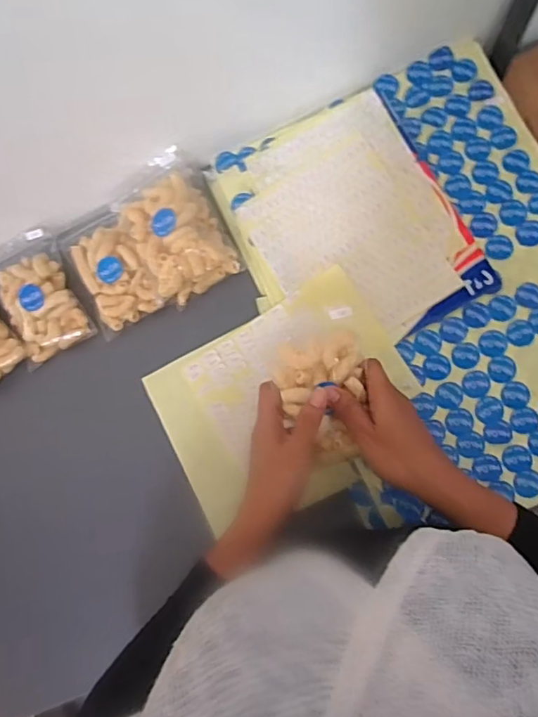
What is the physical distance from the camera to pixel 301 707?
0.238 meters

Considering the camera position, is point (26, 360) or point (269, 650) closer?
point (269, 650)

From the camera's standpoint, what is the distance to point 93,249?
589 millimetres

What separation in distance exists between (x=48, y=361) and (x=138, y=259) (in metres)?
0.156

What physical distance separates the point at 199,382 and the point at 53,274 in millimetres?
204

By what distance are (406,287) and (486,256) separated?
0.298 feet

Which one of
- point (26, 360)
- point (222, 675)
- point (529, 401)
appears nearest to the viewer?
point (222, 675)

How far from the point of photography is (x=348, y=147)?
589mm

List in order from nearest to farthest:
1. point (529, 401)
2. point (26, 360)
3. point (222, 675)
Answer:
point (222, 675)
point (529, 401)
point (26, 360)

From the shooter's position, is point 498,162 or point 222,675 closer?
point 222,675

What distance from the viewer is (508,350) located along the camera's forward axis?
21.28 inches

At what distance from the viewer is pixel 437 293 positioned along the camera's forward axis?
21.52 inches

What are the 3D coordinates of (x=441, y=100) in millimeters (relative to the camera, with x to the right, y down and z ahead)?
(186, -277, 595)

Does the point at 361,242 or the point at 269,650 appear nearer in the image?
the point at 269,650

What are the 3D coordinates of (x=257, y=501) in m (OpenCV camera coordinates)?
(-0.010, 0.120, 0.426)

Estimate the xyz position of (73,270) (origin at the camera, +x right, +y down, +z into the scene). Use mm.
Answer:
(-221, -98, 594)

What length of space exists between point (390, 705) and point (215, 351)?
1.325 ft

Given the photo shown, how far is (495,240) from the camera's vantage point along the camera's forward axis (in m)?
0.564

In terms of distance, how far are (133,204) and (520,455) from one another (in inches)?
18.83

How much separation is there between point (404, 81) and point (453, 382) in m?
0.339

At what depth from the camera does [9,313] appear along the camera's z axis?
579 mm

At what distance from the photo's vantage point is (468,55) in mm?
601

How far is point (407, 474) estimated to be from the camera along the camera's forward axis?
0.414 meters
